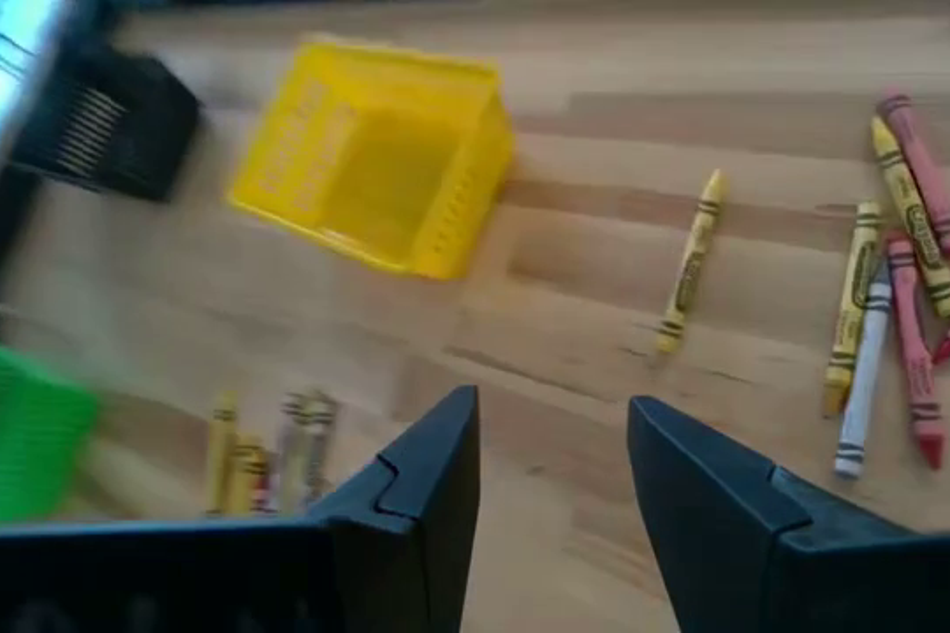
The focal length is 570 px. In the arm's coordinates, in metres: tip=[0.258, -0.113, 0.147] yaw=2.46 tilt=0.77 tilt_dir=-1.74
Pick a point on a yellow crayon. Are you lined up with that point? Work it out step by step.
Yellow crayon: at (945, 296)
Where the gripper would land if lowered vertically: (698, 456)
Offset right in the picture ≈ 0.099 m
Offset up in the picture ≈ 0.057 m
Picture right, in the arm's axes = (cos(yaw), sin(yaw)) = (cos(2.46), sin(2.46)) = (-0.777, 0.630)
Picture up, in the arm's axes = (-sin(yaw), cos(yaw)) = (-0.630, -0.777)
Move = offset right × picture right + offset up × picture up = 0.099 × (-0.777, 0.630) + 0.057 × (-0.630, -0.777) = (-0.113, 0.018) m
Goal = tip + move = (0.258, -0.113) + (-0.113, 0.018) = (0.145, -0.095) m
Distance to move = √((-0.113)² + 0.018²) = 0.114 m
Lined up (within 0.02 m)? 0.114 ≥ 0.02, so no
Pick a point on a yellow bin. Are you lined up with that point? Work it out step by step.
Yellow bin: at (382, 148)
Where the gripper would land if lowered vertically: (698, 456)
Offset right in the picture ≈ -0.177 m
Offset up in the picture ≈ 0.196 m
Picture right, in the arm's axes = (cos(yaw), sin(yaw)) = (cos(2.46), sin(2.46)) = (-0.777, 0.630)
Picture up, in the arm's axes = (-sin(yaw), cos(yaw)) = (-0.630, -0.777)
Move = offset right × picture right + offset up × picture up = -0.177 × (-0.777, 0.630) + 0.196 × (-0.630, -0.777) = (0.014, -0.264) m
Goal = tip + move = (0.258, -0.113) + (0.014, -0.264) = (0.272, -0.377) m
Distance to move = √(0.014² + (-0.264)²) = 0.264 m
Lined up (within 0.02 m)? 0.264 ≥ 0.02, so no
